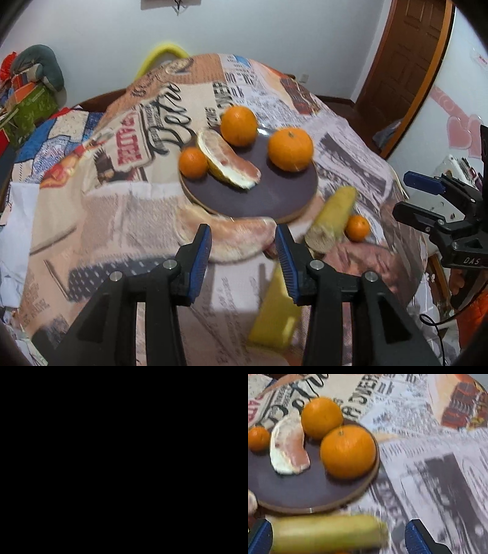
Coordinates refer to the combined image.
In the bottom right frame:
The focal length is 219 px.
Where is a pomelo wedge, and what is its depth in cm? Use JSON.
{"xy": [289, 450], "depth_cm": 29.9}
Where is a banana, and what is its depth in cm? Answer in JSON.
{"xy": [322, 536], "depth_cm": 18.3}
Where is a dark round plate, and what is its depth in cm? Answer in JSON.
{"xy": [287, 489], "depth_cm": 27.0}
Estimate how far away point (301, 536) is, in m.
0.181
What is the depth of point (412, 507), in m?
0.233
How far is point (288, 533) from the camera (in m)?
0.181
